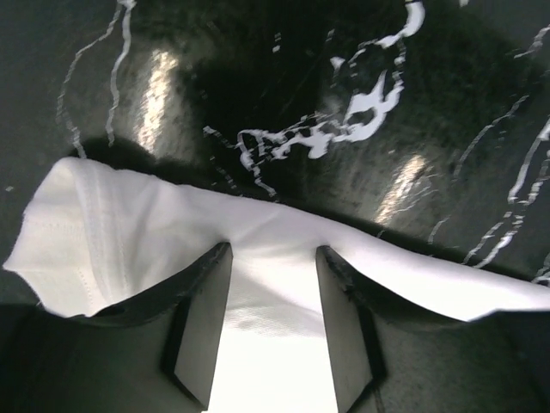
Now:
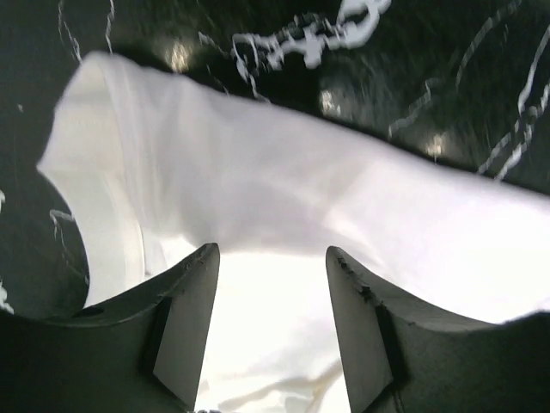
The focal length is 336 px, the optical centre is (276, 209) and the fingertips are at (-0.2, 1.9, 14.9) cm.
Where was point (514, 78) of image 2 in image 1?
[507, 175]
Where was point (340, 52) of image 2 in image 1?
[345, 149]
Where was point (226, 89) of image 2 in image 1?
[230, 178]
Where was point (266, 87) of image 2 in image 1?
[270, 177]
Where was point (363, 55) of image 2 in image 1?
[367, 151]
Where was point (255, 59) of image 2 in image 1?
[261, 153]
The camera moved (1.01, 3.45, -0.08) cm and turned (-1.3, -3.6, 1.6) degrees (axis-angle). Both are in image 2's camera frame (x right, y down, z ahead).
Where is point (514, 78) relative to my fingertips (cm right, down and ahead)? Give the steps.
Match in image 1: (507, 175)
Lens distortion: small
With the camera's turn undone = (507, 175) rotated by (1.3, 3.6, -1.6) degrees = (539, 158)
Shift in y = 158 - 78 = 80 px
Pixels from centre = 158 - 209 = -51 px
Depth = (focal length × move down - pixels from centre × move ahead) / shift = (336 × 3.45 - (-51) × (-0.08)) / 80 = (1159.2 - 4.08) / 80 = 1155.12 / 80 = 14.4 cm
Right of the camera = (x - centre x) × depth / focal length = (514 - 276) × 14.4 / 336 = 10.2 cm
Down from the camera = (y - centre y) × depth / focal length = (78 - 209) × 14.4 / 336 = -5.6 cm
From the fingertips = (right, down, depth) - fingertips = (10.2, -5.6, 14.4) - (-0.2, 1.9, 14.9) = (10.4, -7.5, -0.5) cm
Between the fingers? no
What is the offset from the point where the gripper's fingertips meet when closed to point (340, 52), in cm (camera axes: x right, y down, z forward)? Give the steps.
Match in image 1: (345, 149)
Lens distortion: small
With the camera's turn undone = (345, 149) rotated by (1.3, 3.6, -1.6) degrees = (366, 138)
Shift in y = 138 - 52 = 86 px
Pixels from centre = 138 - 209 = -71 px
Depth = (focal length × move down - pixels from centre × move ahead) / shift = (336 × 3.45 - (-71) × (-0.08)) / 86 = (1159.2 - 5.68) / 86 = 1153.52 / 86 = 13.4 cm
Right of the camera = (x - centre x) × depth / focal length = (340 - 276) × 13.4 / 336 = 2.6 cm
Down from the camera = (y - centre y) × depth / focal length = (52 - 209) × 13.4 / 336 = -6.3 cm
From the fingertips = (right, down, depth) - fingertips = (2.6, -6.3, 13.4) - (-0.2, 1.9, 14.9) = (2.8, -8.2, -1.5) cm
Between the fingers? no
